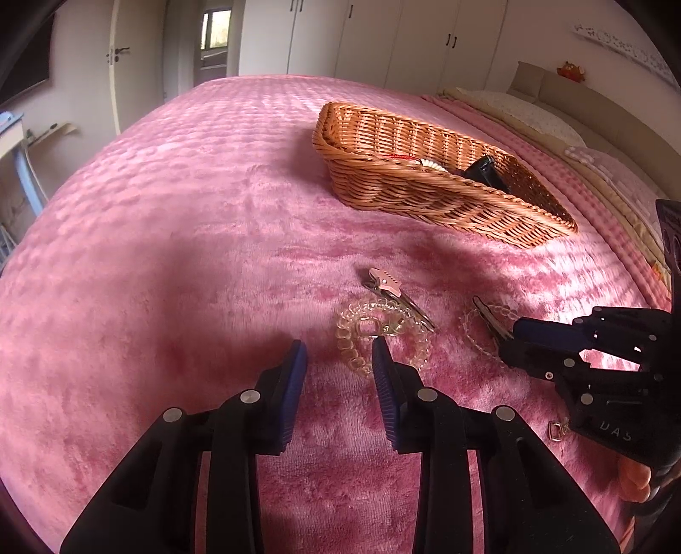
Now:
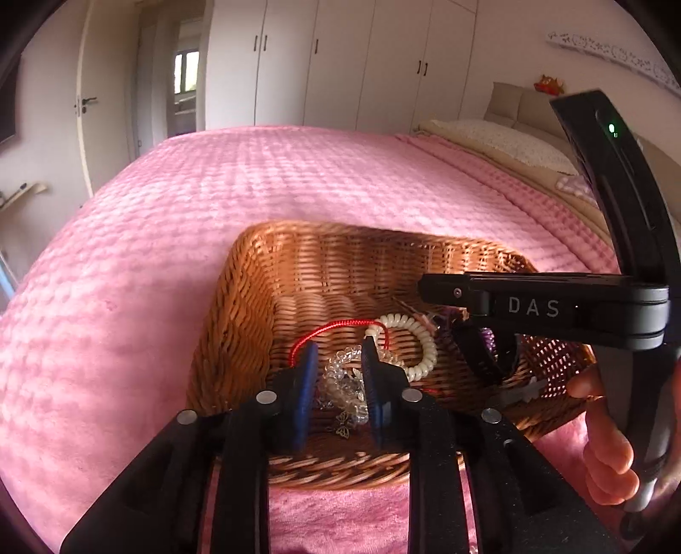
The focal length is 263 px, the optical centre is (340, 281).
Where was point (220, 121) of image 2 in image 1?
[253, 72]
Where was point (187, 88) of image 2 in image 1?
[212, 45]
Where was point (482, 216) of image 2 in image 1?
hidden
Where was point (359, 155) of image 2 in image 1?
[390, 103]
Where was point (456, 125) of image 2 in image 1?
[478, 94]
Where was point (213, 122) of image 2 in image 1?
[246, 74]
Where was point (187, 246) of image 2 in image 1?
[265, 128]
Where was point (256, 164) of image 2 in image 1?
[304, 96]
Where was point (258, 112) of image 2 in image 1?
[290, 67]
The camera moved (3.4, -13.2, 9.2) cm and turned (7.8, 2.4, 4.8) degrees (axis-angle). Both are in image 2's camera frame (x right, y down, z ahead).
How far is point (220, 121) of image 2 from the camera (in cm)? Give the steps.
Same point in image 1: (253, 72)
Lens distortion: too large to triangulate
Estimated depth ≈ 142.5 cm
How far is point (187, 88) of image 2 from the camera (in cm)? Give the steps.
Same point in image 1: (212, 45)
Lens distortion: too large to triangulate
Estimated depth ≈ 286.3 cm
